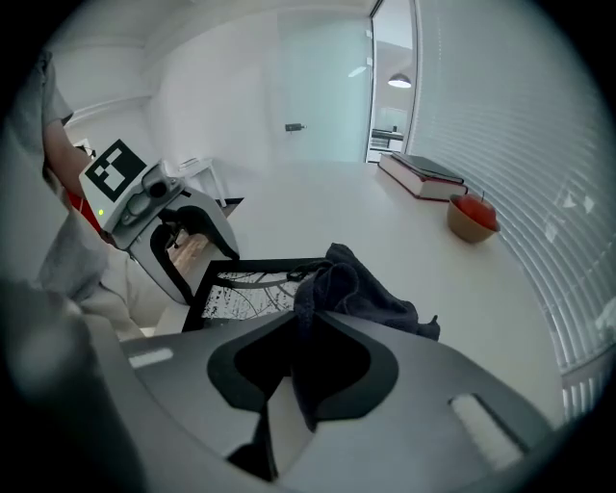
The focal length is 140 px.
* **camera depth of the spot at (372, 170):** 46.1 centimeters
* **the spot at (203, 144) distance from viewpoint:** 151.9 centimeters
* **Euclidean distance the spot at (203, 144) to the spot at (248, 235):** 228.1 centimeters
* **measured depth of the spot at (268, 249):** 19.7 centimeters
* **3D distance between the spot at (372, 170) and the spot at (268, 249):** 46.8 centimeters
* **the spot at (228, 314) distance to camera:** 12.3 centimeters
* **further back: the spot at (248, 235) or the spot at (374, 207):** the spot at (374, 207)
